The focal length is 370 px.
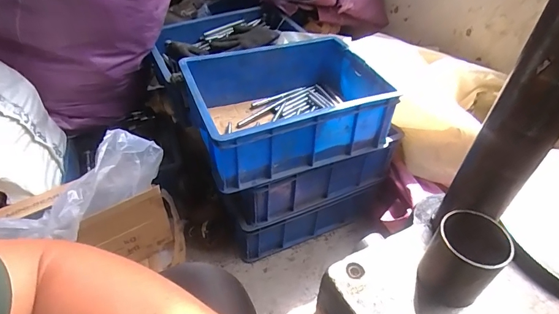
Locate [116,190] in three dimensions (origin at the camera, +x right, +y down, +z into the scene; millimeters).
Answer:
(-316, 65, 718)

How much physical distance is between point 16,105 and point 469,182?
33.15 inches

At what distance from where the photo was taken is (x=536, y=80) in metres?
0.32

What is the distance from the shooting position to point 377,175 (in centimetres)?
92.4

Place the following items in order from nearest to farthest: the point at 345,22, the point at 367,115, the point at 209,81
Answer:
1. the point at 367,115
2. the point at 209,81
3. the point at 345,22

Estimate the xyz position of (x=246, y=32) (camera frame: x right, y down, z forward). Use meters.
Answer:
(-0.093, -0.347, 1.034)

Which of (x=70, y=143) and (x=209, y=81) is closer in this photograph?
(x=209, y=81)

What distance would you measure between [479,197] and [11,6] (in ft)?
3.02

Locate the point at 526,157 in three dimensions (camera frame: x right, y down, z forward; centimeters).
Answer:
(25.1, 0.0, 37.8)

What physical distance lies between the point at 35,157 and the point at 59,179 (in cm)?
10.6

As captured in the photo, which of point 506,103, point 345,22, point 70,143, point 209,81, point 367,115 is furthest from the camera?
point 345,22

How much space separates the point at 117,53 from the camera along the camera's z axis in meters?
0.86

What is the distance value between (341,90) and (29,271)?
76.3 cm

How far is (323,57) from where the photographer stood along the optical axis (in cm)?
92.9

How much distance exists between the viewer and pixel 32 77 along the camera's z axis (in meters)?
0.89

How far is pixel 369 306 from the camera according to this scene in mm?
410

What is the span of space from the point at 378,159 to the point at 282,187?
9.93 inches

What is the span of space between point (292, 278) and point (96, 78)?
667 mm

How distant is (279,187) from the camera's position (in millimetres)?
796

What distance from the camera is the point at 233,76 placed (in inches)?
33.87

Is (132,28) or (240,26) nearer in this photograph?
(132,28)

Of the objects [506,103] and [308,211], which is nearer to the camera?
[506,103]

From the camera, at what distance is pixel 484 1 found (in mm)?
948
